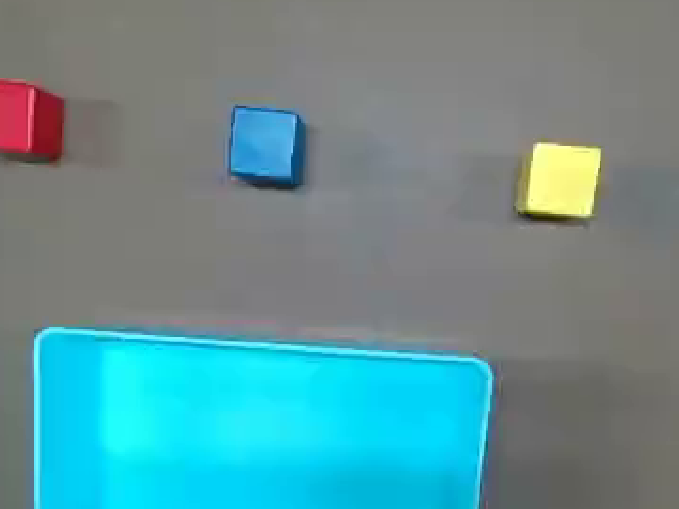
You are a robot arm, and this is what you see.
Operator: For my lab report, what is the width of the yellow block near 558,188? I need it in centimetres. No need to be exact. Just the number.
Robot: 5
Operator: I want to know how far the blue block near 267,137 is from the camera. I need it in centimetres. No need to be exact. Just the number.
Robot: 53
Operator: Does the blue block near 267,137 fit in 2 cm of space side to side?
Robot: nope
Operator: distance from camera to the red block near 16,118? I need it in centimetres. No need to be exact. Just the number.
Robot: 54
